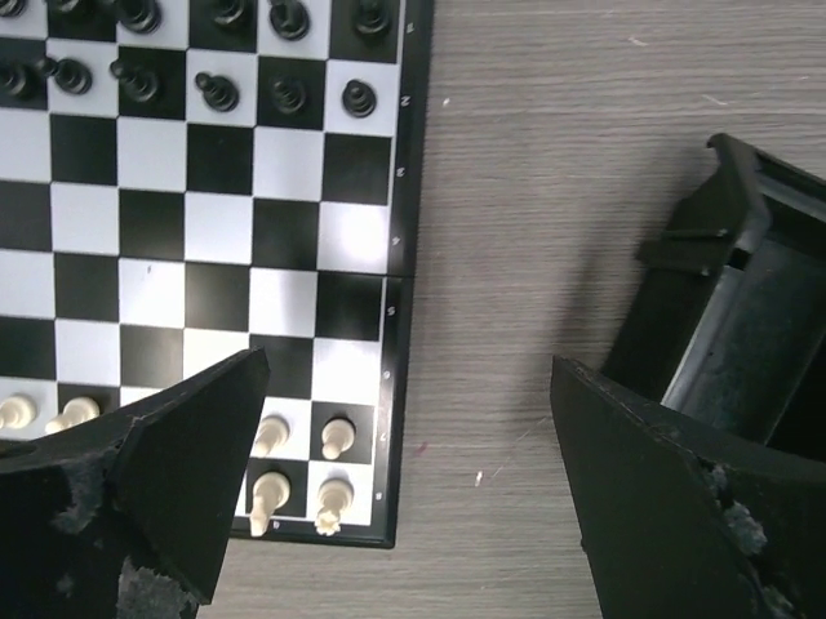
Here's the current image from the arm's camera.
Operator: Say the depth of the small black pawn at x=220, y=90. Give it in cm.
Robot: 21.9 cm.
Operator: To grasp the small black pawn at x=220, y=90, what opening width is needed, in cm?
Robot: 1.4 cm.
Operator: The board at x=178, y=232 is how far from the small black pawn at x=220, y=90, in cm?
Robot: 6.7 cm.
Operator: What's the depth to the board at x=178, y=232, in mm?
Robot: 236 mm.
